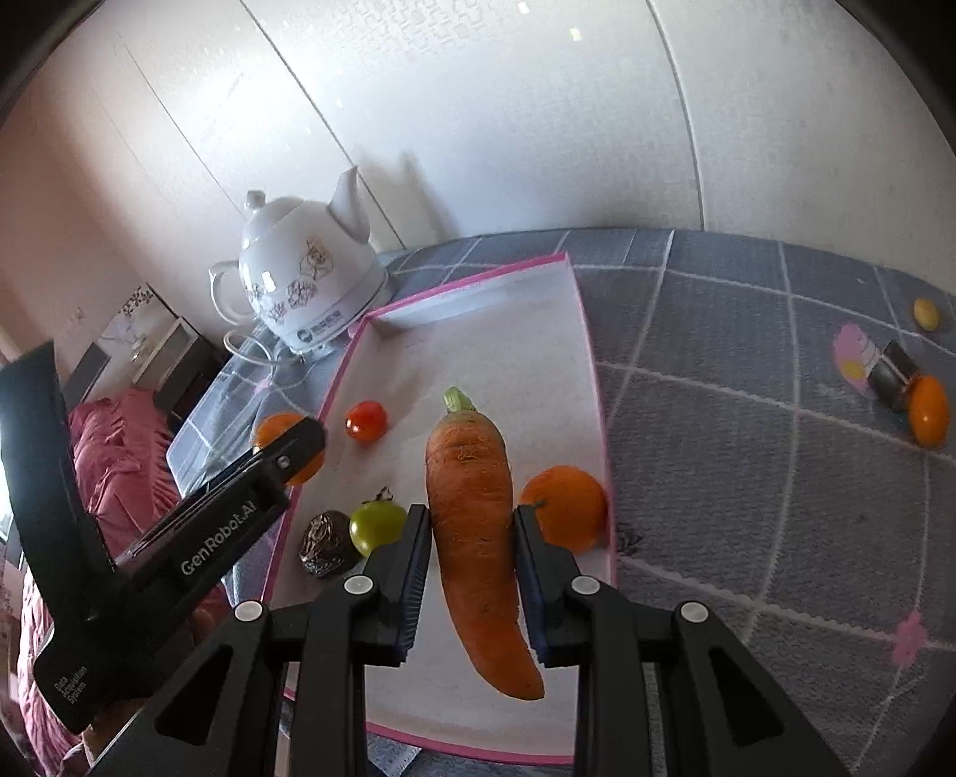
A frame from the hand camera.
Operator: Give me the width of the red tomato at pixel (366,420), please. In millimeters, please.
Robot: 32 mm
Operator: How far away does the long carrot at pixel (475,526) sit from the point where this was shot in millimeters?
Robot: 108 mm
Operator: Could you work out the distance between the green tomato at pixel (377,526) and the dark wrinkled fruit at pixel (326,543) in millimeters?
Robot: 42 mm
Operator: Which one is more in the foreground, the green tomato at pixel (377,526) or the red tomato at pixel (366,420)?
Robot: The green tomato
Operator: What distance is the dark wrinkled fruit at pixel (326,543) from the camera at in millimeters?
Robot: 192 mm
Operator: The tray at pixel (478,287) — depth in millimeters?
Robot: 288 mm
